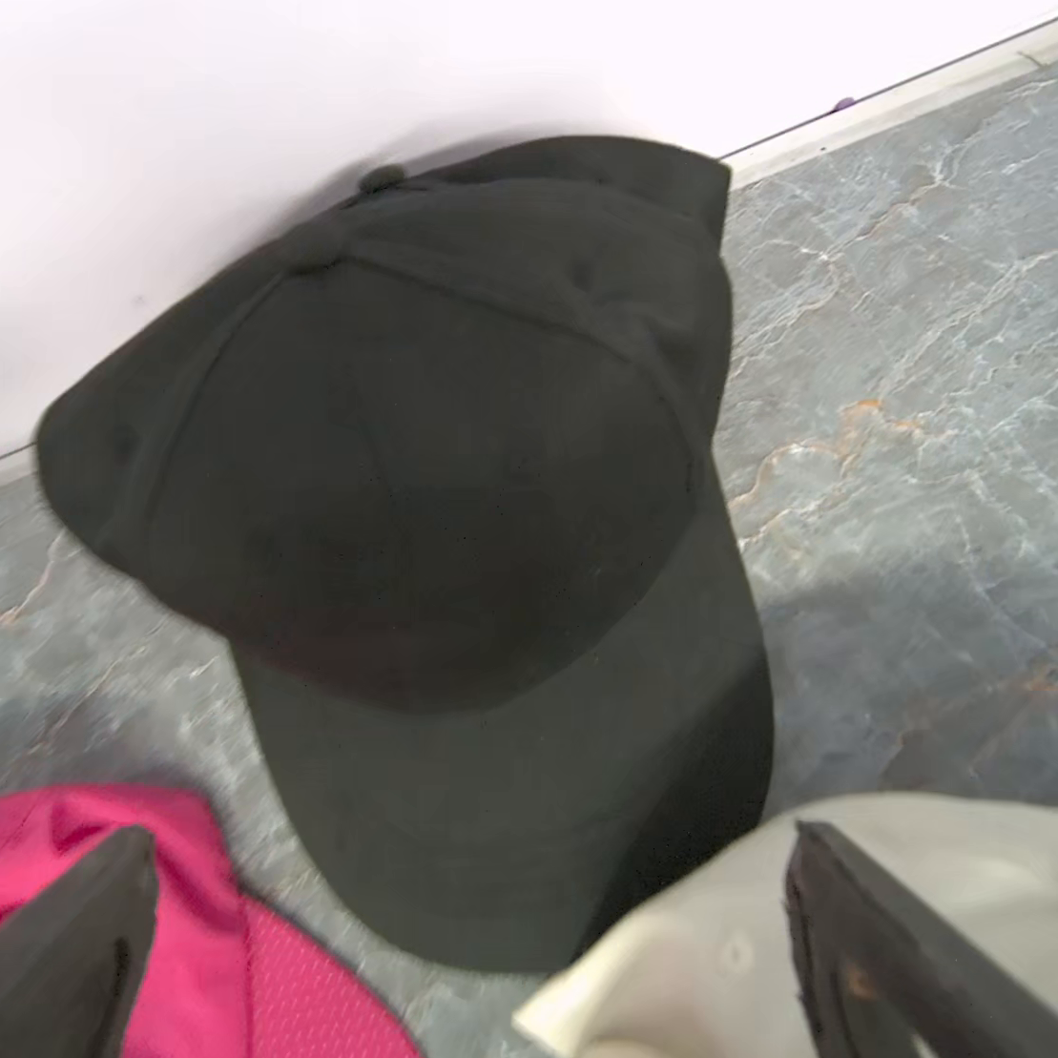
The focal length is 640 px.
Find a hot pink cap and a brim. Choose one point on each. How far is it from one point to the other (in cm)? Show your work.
Hot pink cap: pixel (249, 1002), depth ≈ 23.4 cm
Brim: pixel (496, 827), depth ≈ 21.0 cm
Offset in the image plane ≈ 11.4 cm
Depth offset = 23.4 − 21.0 = 2.4 cm
Total distance = √(offset in the image plane² + depth offset²) = √(11.4² + 2.4²) = 11.6 cm
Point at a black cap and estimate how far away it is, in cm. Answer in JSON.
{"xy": [388, 453], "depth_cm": 14.8}
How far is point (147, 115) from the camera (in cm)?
22.7
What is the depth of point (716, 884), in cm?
17.3
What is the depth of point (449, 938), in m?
0.211
